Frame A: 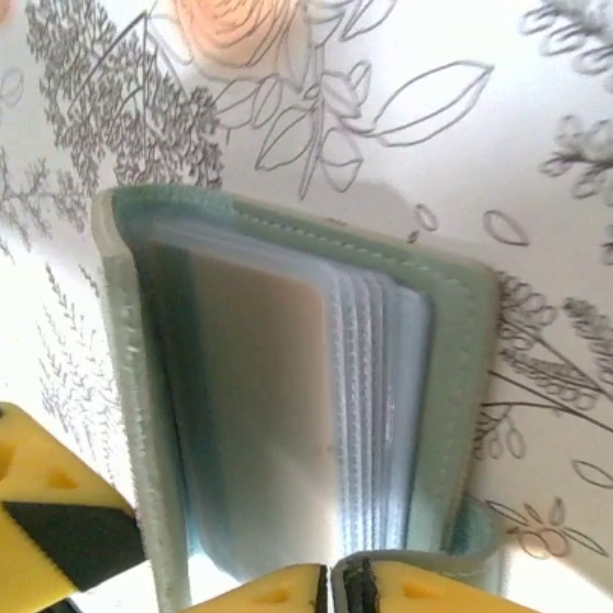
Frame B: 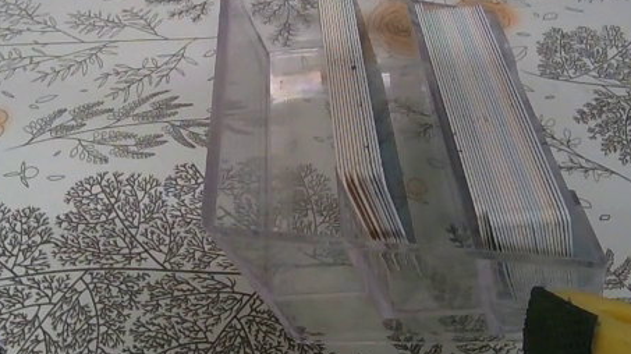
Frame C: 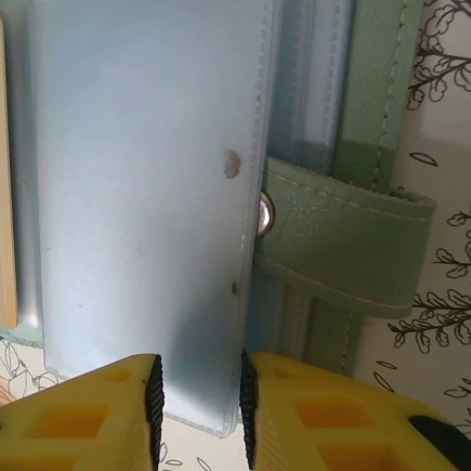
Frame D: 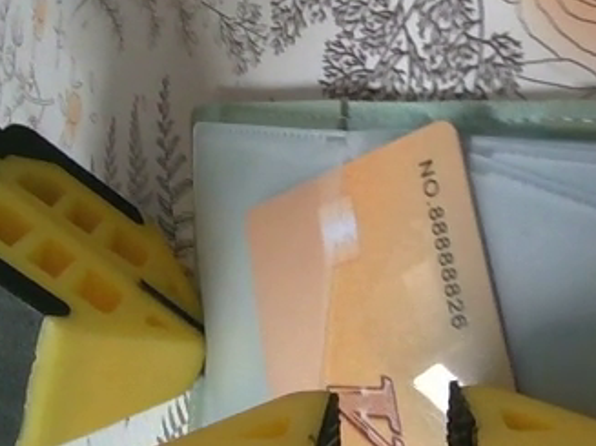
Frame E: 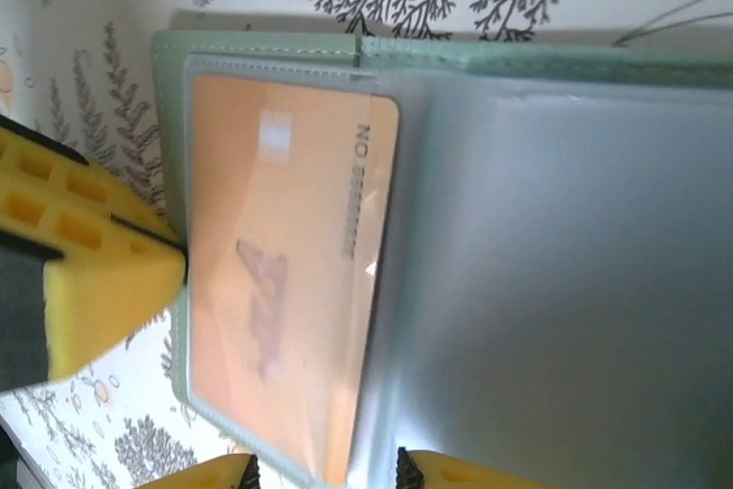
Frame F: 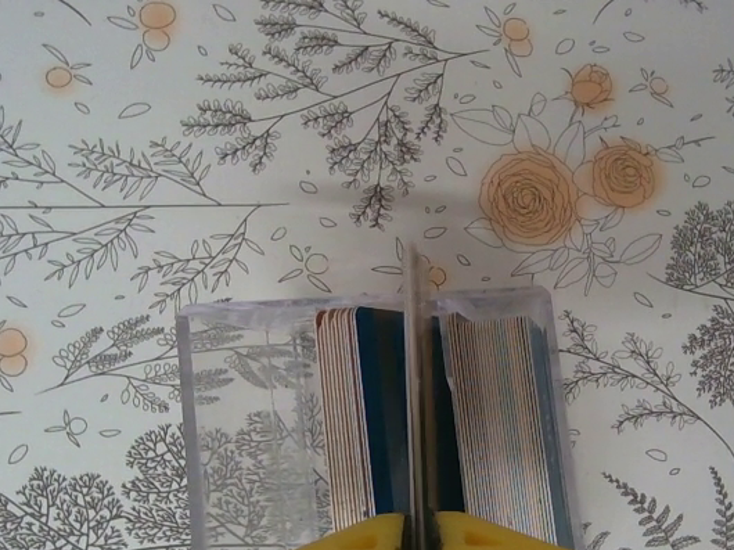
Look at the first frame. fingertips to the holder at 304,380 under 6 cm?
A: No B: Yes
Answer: B
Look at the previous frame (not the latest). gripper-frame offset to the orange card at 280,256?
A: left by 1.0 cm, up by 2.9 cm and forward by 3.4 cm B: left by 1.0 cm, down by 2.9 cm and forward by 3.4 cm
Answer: A
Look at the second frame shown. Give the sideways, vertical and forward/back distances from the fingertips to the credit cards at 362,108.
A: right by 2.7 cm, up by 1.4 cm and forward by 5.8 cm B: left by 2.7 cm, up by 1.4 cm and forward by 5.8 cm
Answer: A
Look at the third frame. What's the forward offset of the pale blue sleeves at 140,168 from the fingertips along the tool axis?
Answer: 1.4 cm
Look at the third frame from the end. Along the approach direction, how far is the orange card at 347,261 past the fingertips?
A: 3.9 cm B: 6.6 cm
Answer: A
